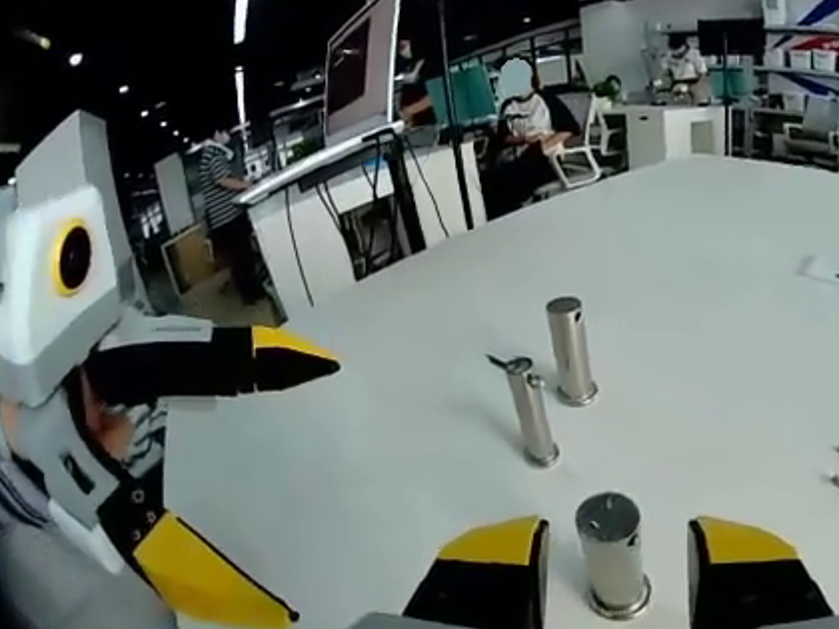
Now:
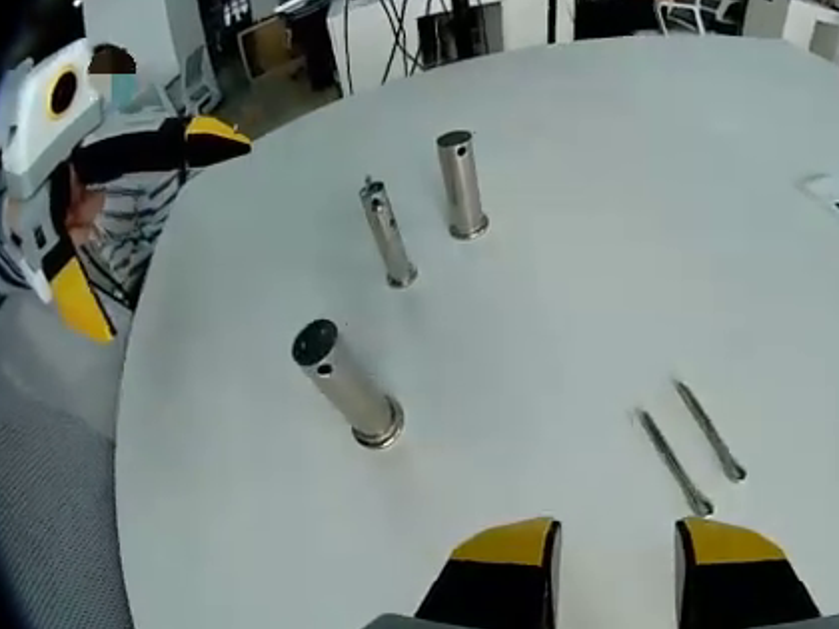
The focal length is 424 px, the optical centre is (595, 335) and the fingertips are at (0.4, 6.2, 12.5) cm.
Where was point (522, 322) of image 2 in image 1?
[689, 455]
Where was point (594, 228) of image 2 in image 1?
[686, 362]
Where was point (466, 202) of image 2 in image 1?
[578, 368]
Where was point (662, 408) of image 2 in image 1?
out of view
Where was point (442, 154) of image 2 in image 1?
[553, 322]
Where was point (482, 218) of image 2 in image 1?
[591, 383]
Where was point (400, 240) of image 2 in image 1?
[543, 415]
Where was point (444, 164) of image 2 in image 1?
[555, 332]
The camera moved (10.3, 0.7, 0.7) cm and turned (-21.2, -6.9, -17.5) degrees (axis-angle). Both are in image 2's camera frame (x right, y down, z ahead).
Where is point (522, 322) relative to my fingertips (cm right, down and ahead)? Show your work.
Same point in image 1: (689, 455)
Lens distortion: small
Corrected for the turn = (689, 455) rotated by (21.2, 6.9, 17.5) degrees = (722, 328)
Parallax in x = 722 - 522 = 200 px
Pixels from centre = 722 - 595 = 127 px
Depth = (focal length * move right - pixels from centre * move ahead) / parallax = (424 * 10.3 - 127 * 0.7) / 200 = (4367.2 - 88.9) / 200 = 4278.3 / 200 = 21.4 cm
Right of the camera = (x - centre x) * depth / focal length = (522 - 595) * 21.4 / 424 = -3.7 cm
Down from the camera = (y - centre y) * depth / focal length = (322 - 335) * 21.4 / 424 = -0.7 cm
Offset = (right, down, depth) - fingertips = (-3.7, -0.7, 21.4) - (0.4, 6.2, 12.5) = (-4.1, -6.9, 8.9) cm
Would the fingertips close on that exact spot? no
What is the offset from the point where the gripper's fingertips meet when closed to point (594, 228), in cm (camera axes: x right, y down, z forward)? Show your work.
Same point in image 1: (686, 362)
Lens distortion: small
Corrected for the turn = (686, 362) rotated by (21.2, 6.9, 17.5) degrees = (757, 239)
Parallax in x = 757 - 594 = 163 px
Pixels from centre = 757 - 595 = 162 px
Depth = (focal length * move right - pixels from centre * move ahead) / parallax = (424 * 10.3 - 162 * 0.7) / 163 = (4367.2 - 113.4) / 163 = 4253.8 / 163 = 26.1 cm
Right of the camera = (x - centre x) * depth / focal length = (594 - 595) * 26.1 / 424 = -0.1 cm
Down from the camera = (y - centre y) * depth / focal length = (228 - 335) * 26.1 / 424 = -6.6 cm
Offset = (right, down, depth) - fingertips = (-0.1, -6.6, 26.1) - (0.4, 6.2, 12.5) = (-0.5, -12.8, 13.6) cm
Would the fingertips close on that exact spot? no
